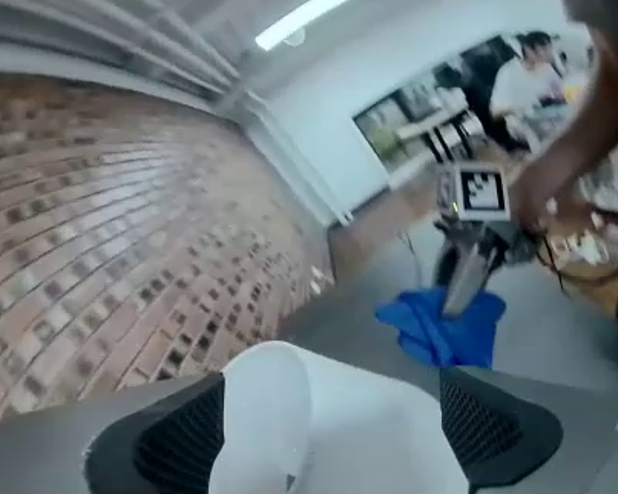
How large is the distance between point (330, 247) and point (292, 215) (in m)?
0.79

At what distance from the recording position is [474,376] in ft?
0.19

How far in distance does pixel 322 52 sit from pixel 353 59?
1.435 ft

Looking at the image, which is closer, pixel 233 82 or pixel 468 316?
pixel 468 316

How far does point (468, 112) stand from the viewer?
91.13 inches

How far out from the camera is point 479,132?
99.03 inches

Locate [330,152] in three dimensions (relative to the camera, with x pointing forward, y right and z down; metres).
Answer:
(3.198, 0.297, -1.357)

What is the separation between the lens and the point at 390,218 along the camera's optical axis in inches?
105.52

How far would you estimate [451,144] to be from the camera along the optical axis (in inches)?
110.79

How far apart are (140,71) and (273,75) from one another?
1.56 meters

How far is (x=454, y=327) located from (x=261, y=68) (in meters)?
3.15

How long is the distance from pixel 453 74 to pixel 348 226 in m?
2.78

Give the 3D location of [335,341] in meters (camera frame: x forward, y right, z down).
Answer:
(0.662, 0.076, 0.283)

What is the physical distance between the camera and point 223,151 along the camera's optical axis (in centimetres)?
196.7

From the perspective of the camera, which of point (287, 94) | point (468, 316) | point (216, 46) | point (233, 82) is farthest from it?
point (287, 94)

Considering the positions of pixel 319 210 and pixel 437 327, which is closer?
pixel 437 327

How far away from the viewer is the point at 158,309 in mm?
654

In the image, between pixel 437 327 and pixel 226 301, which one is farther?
pixel 226 301

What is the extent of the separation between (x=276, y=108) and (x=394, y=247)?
2.99 m

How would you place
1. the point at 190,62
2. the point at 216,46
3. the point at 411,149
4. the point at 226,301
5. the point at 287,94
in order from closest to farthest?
the point at 226,301
the point at 190,62
the point at 216,46
the point at 287,94
the point at 411,149

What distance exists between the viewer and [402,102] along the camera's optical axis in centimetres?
304.8

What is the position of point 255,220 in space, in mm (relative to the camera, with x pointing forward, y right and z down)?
(1672, -390, -196)

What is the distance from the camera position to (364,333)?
604 millimetres
